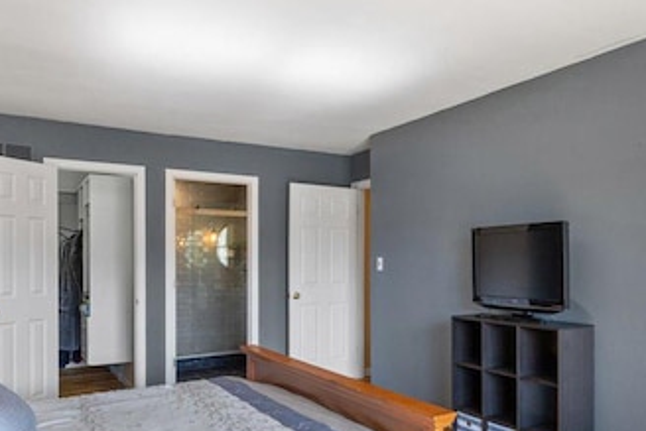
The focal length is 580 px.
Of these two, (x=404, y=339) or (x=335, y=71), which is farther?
(x=404, y=339)

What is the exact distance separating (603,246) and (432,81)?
4.96ft

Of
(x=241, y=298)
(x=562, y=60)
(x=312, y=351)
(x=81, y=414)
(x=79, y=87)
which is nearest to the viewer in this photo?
(x=81, y=414)

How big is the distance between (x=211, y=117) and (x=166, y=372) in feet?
7.42

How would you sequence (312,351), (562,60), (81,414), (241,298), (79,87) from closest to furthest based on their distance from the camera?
(81,414) → (562,60) → (79,87) → (312,351) → (241,298)

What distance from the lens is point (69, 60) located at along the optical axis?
363cm

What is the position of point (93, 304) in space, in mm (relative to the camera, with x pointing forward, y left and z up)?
(6485, 2330, -963)

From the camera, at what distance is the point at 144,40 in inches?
129

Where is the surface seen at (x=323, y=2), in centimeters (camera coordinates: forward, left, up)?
(272, -3, 93)

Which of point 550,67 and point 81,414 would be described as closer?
point 81,414

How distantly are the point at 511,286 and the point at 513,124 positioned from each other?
1.08 metres

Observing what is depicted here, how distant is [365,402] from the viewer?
2230 mm

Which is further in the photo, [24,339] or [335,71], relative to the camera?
[24,339]

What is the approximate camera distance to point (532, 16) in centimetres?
271

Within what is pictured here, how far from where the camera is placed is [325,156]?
6154 mm

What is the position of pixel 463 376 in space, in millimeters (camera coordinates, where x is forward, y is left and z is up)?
(3556, -914, -1047)

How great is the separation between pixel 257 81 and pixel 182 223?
11.5 feet

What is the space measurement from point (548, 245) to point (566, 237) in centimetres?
13

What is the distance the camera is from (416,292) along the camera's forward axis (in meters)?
4.61

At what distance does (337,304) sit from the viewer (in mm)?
5887

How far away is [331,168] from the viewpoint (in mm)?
6174

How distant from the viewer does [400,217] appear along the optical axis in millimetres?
4868

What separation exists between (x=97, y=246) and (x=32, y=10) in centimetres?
390
